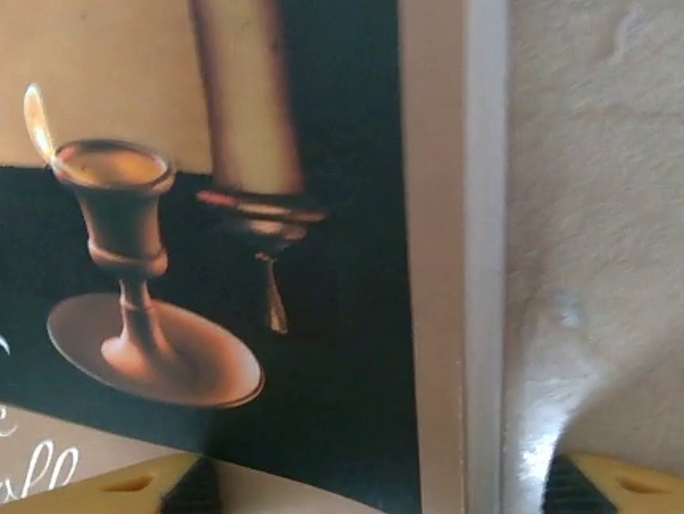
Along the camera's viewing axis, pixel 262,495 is 4.2 inches out.
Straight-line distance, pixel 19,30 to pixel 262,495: 3.1 inches.
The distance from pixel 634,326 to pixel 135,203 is 2.7 inches.
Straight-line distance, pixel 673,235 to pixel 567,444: 1.3 inches.
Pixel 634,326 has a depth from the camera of 3.0 inches.
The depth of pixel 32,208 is 3.8 inches.
